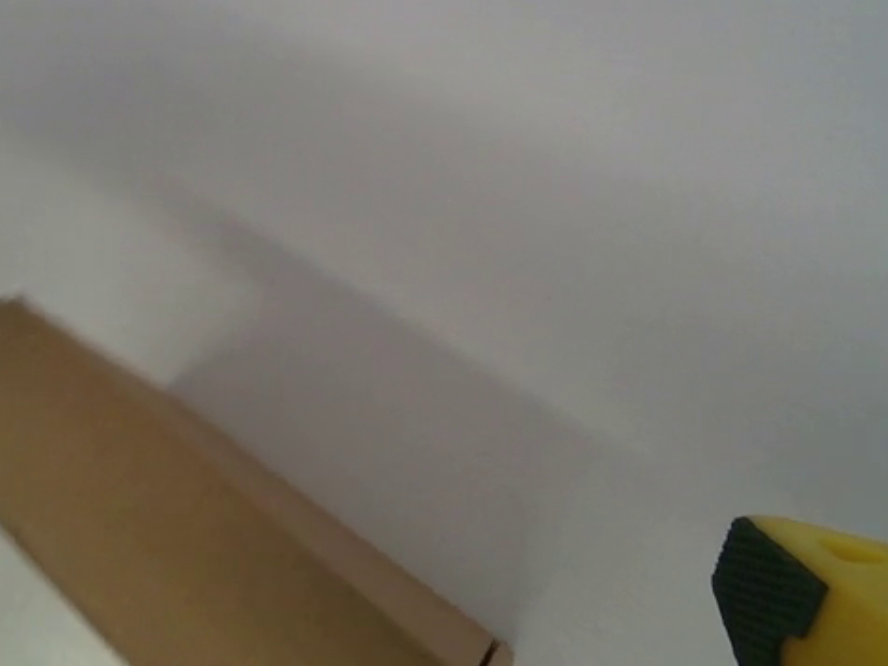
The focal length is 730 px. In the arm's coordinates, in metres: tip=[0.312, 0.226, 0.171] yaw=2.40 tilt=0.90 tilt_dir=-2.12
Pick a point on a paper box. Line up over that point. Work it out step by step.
Paper box: pixel (176, 564)
Where the gripper would land: (467, 585)
Offset right in the picture: about -0.051 m
Offset up in the picture: about 0.002 m
Picture right, in the arm's axes = (cos(yaw), sin(yaw)) = (cos(2.40), sin(2.40)) = (-0.737, 0.675)
Picture up, in the arm's axes = (-sin(yaw), cos(yaw)) = (-0.675, -0.737)
Move = offset right * picture right + offset up * picture up = -0.051 * (-0.737, 0.675) + 0.002 * (-0.675, -0.737) = (0.036, -0.036) m
Target = tip + move = (0.312, 0.226) + (0.036, -0.036) = (0.348, 0.190) m
Length of the move = sqrt(0.036^2 + (-0.036)^2) = 0.051 m
Already lined up (within 0.02 m)? 0.051 >= 0.02, so no
